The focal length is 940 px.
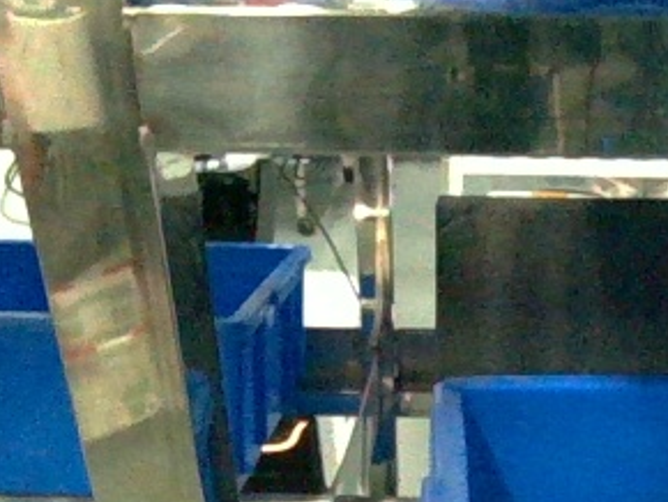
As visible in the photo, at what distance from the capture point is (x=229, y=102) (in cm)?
25.2

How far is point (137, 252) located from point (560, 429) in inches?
13.85

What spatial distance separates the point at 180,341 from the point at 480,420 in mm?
306

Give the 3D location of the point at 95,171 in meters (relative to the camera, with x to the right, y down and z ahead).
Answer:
(-0.062, -0.020, 0.266)

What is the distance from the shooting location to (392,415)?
108.5 cm

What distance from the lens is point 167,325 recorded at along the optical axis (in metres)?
0.28

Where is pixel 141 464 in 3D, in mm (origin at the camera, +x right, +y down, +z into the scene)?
(-61, 69, 306)

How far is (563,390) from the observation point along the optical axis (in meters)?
0.54

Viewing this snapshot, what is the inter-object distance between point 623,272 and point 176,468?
330 mm

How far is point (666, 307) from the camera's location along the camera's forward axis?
54.3 centimetres

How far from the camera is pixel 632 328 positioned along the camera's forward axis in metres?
0.55

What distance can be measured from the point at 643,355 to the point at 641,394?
2.6 centimetres

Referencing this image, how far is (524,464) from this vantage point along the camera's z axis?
0.56m

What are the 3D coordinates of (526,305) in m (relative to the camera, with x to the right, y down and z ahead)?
(0.115, 0.032, 0.556)

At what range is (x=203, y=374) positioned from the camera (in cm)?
30.7

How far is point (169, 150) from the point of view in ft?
0.85

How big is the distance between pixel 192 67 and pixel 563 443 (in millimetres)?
385
